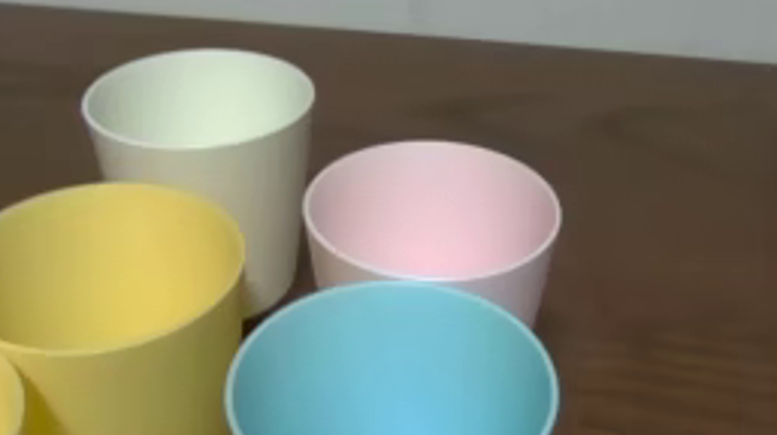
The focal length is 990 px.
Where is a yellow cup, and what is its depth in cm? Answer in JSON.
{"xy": [89, 282], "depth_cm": 29.6}
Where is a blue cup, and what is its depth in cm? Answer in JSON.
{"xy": [391, 382], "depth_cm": 27.2}
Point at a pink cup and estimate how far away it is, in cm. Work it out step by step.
Location: (424, 209)
Edge pixels: (307, 199), (551, 243)
Apparent size = √((551 - 307)² + (243 - 199)²) = 248 px
Real size ≈ 7.6 cm
Distance = focal length × real size / apparent size = 990 × 7.6 / 248 = 30.3 cm
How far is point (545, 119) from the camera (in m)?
0.530
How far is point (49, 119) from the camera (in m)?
0.488
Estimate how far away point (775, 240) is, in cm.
45.0
